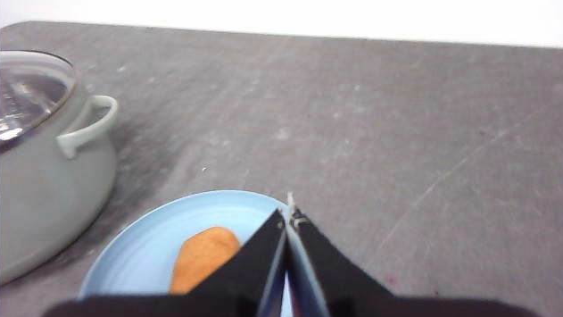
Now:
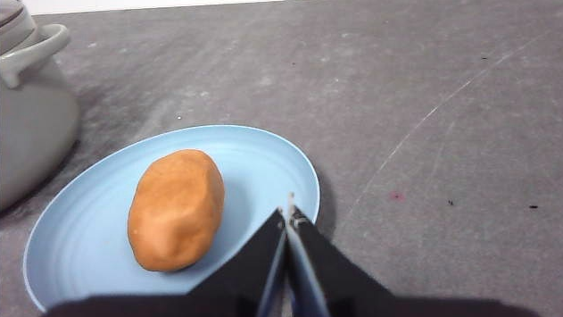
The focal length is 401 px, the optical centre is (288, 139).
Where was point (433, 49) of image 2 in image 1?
[437, 116]
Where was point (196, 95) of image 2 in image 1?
[219, 144]
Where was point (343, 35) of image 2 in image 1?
[356, 87]
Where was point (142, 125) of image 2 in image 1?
[170, 173]
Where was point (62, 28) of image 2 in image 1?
[113, 103]
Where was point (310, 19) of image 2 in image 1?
[326, 63]
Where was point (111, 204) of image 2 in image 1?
[147, 261]
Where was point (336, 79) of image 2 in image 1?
[347, 140]
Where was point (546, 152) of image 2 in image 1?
[523, 248]
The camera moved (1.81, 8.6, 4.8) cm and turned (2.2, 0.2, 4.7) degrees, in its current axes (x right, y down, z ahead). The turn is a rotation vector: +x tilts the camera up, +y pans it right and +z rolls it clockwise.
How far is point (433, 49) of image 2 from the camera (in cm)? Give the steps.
In image 1: (437, 116)
Lens distortion: small
With the camera's turn undone = (437, 116) rotated by (-2.2, -0.2, -4.7) degrees = (433, 119)
Shift in y = 119 - 49 = 70 px
Pixels from centre = 119 - 139 = -20 px
Depth = (focal length * move down - pixels from centre * move ahead) / shift = (401 * 8.6 - (-20) * 4.8) / 70 = (3448.6 - (-96)) / 70 = 3544.6 / 70 = 50.6 cm
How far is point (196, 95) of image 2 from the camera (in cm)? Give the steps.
In image 1: (219, 144)
Lens distortion: small
With the camera's turn undone = (219, 144) rotated by (-2.2, -0.2, -4.7) degrees = (219, 165)
Shift in y = 165 - 95 = 70 px
Pixels from centre = 165 - 139 = 26 px
Depth = (focal length * move down - pixels from centre * move ahead) / shift = (401 * 8.6 - 26 * 4.8) / 70 = (3448.6 - 124.8) / 70 = 3323.8 / 70 = 47.5 cm
